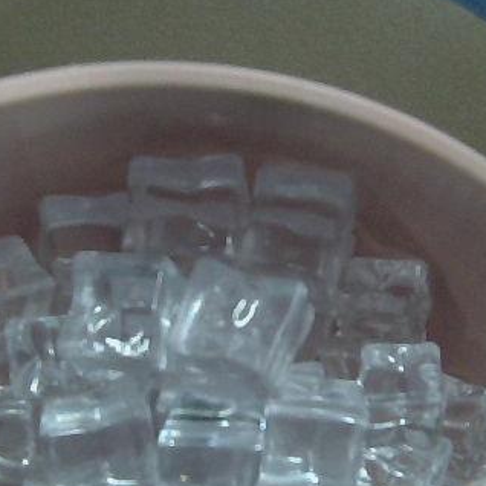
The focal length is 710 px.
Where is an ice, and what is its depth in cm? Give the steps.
Position in the image: (190, 204)
Endpoints: (132, 210), (246, 210)
Apparent span = 246 - 132 = 114 px
True span ≈ 2.4 cm
Distance from the camera = focal length · true span / apparent span = 710 · 2.4 / 114 = 14.9 cm
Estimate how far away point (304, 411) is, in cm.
15.5
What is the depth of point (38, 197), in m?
0.16
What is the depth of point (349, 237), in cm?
15.2
